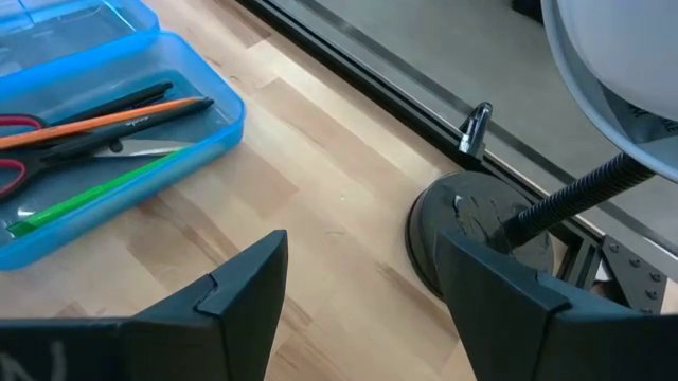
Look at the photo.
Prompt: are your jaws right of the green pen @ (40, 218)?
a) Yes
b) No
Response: a

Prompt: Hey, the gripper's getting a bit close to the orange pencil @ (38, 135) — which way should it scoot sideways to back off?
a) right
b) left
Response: a

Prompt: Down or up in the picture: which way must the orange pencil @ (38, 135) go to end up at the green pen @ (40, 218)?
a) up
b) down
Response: b

